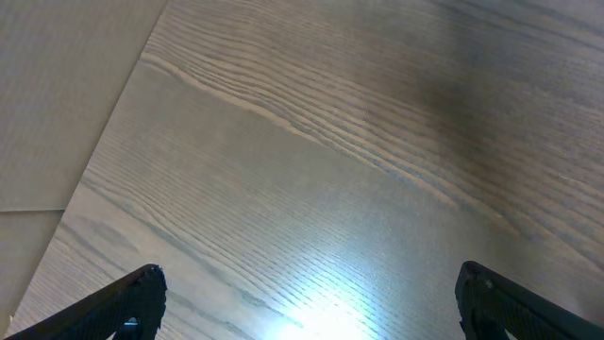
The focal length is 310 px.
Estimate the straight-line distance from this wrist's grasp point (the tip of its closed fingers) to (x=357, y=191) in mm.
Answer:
250

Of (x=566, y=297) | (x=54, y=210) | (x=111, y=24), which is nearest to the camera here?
(x=566, y=297)

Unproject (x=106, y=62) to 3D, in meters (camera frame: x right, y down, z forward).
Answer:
(-0.259, -0.141, 0.396)

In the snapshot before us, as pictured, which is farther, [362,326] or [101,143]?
[101,143]

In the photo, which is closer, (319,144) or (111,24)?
(319,144)

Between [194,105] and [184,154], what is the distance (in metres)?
0.065

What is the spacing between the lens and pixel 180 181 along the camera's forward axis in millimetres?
389

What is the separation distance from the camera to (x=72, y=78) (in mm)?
370

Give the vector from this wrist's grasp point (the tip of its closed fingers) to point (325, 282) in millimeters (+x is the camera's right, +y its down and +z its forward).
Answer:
(24, 88, 238)

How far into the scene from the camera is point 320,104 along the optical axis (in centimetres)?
36.0

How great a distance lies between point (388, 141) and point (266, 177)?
145 millimetres

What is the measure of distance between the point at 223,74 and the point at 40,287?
387 millimetres

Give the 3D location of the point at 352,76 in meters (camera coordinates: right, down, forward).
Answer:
(0.056, -0.109, 0.355)

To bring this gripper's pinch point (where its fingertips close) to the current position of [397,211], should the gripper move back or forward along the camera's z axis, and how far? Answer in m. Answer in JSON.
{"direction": "forward", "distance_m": 0.231}

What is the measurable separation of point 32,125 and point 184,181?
0.182m

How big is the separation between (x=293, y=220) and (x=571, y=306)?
0.909 ft

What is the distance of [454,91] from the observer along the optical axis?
1.075ft

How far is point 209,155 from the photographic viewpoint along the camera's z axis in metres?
0.385

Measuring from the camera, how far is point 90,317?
0.065 meters

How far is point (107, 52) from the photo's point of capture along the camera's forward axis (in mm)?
391

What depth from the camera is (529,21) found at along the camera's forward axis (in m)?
0.319

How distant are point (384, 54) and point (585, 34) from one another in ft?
0.642

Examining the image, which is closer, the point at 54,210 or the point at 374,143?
the point at 374,143

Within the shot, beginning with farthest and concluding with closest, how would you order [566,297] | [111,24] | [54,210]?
[54,210], [111,24], [566,297]

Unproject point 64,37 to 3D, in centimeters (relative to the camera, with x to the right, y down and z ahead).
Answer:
(-27.3, -15.2, 34.6)

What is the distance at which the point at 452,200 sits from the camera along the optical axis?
31.5 centimetres

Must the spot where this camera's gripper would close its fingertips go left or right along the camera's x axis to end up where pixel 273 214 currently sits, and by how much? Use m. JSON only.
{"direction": "left", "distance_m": 0.035}
